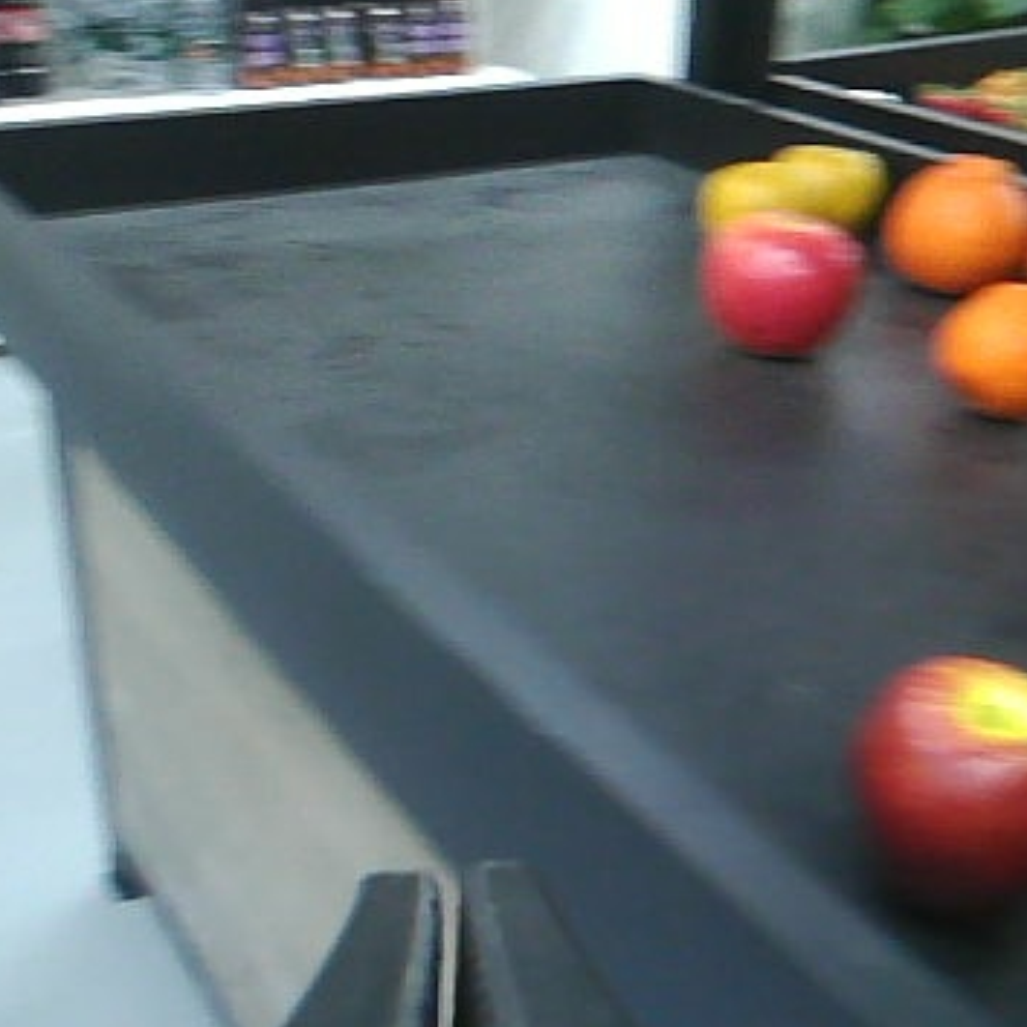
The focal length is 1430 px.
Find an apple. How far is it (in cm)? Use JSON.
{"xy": [979, 761], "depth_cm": 45.2}
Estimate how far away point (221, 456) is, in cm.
68.4
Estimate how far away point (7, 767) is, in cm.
169.0
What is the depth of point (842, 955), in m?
0.374
